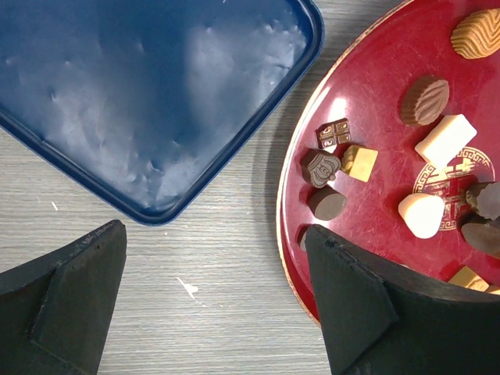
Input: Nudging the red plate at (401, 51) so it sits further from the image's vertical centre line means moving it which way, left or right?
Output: Right.
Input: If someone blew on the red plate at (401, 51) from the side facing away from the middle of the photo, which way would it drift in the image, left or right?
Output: Left.
